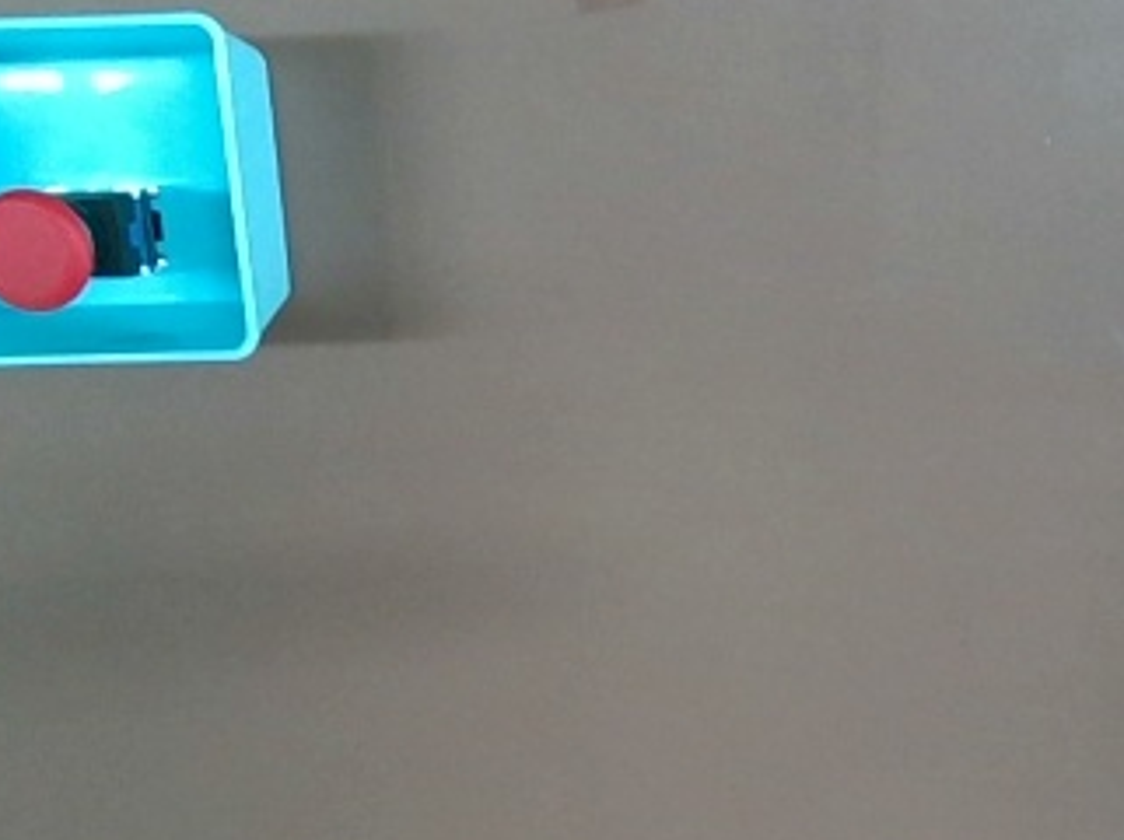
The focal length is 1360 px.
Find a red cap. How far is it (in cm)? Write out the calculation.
Position in the image: (29, 239)
Endpoints: (31, 190), (31, 309)
Size in pixels = 309 - 190 = 119 px
Actual size: about 3.7 cm
Depth = focal length * actual size / size in pixels = 1360 * 3.7 / 119 = 42.3 cm
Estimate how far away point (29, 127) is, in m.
0.484
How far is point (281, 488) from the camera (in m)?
0.528
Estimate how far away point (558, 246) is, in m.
0.504
